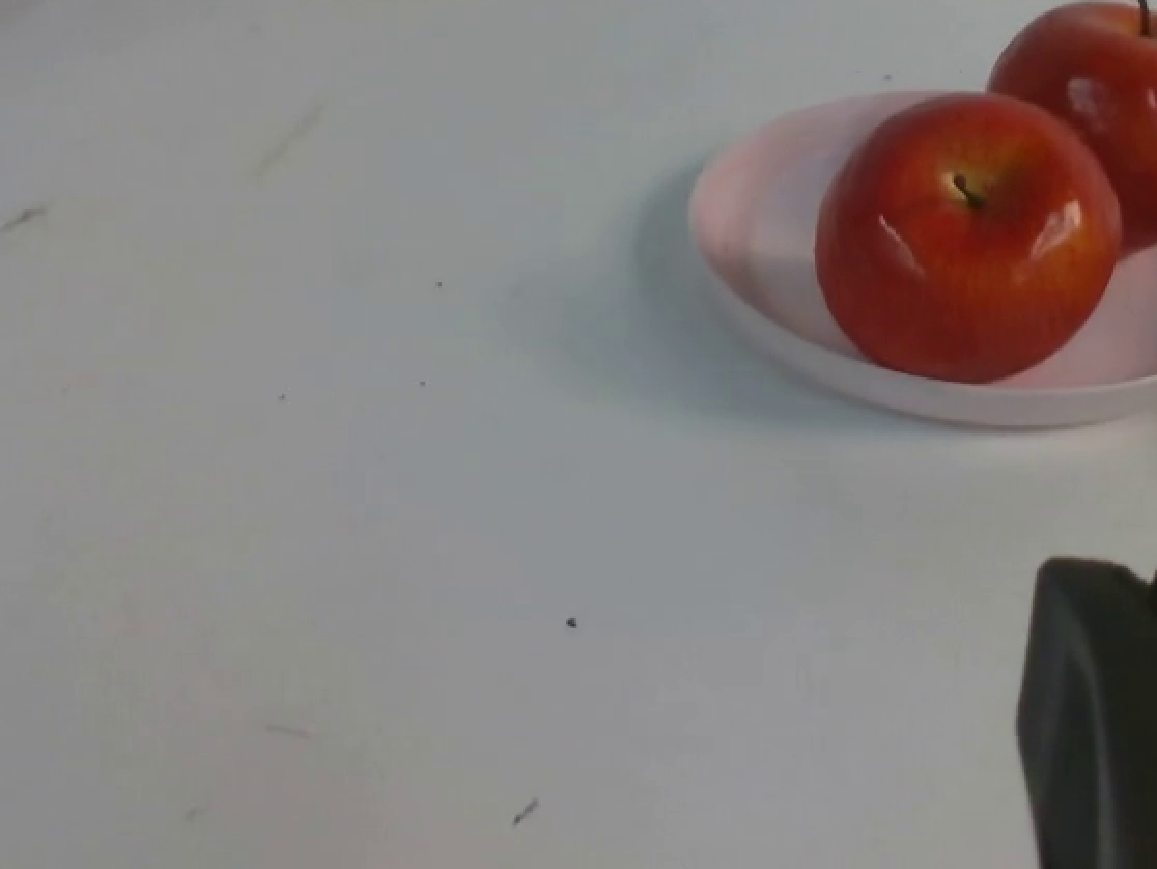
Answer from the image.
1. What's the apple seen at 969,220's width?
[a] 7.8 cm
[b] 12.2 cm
[a] 7.8 cm
